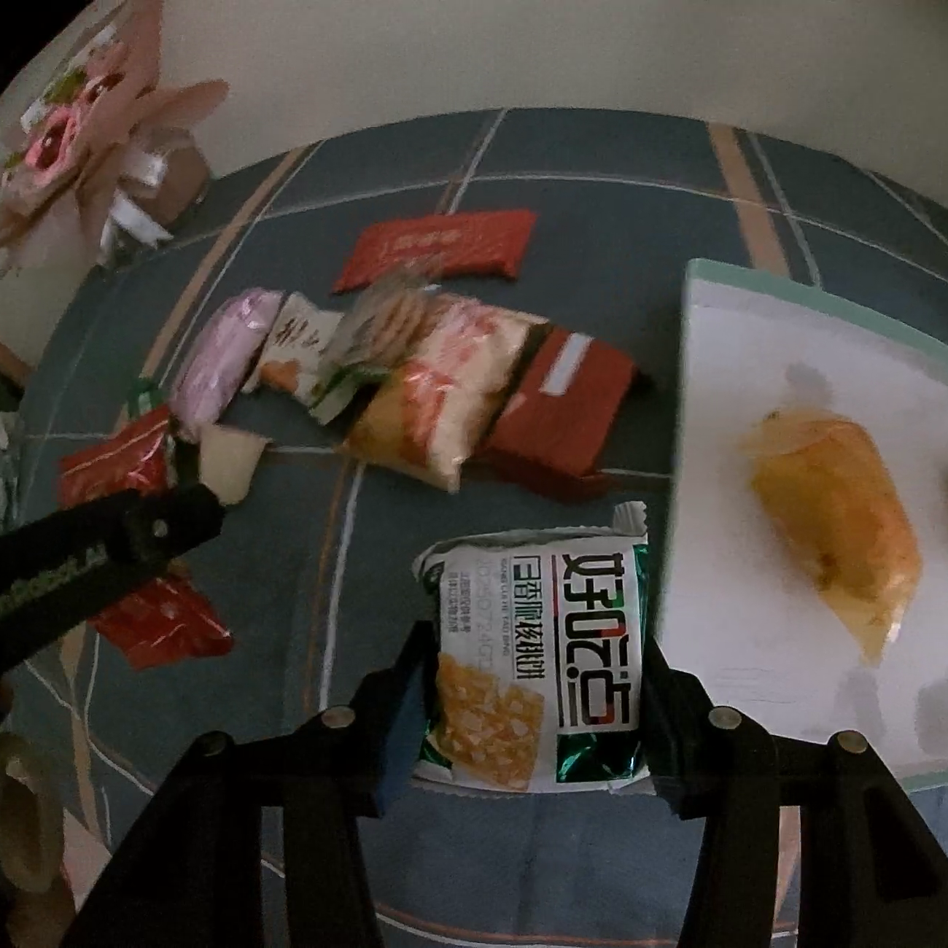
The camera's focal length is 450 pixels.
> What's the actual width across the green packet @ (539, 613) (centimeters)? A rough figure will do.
5cm
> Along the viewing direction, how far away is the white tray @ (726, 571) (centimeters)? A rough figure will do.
17cm
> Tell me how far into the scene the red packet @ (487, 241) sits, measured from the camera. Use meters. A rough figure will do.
0.22m
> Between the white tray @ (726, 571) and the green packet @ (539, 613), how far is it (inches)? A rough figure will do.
4in
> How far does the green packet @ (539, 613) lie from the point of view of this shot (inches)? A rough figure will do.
4in
